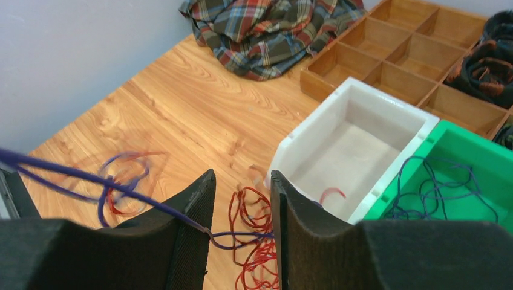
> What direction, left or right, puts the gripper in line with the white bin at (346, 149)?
Right.
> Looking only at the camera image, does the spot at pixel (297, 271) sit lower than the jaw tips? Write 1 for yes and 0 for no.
1.
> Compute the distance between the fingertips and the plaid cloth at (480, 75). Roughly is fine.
~39 centimetres.
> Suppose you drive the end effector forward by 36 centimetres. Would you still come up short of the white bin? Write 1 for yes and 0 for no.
0
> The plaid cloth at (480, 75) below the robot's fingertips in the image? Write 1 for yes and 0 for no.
0.
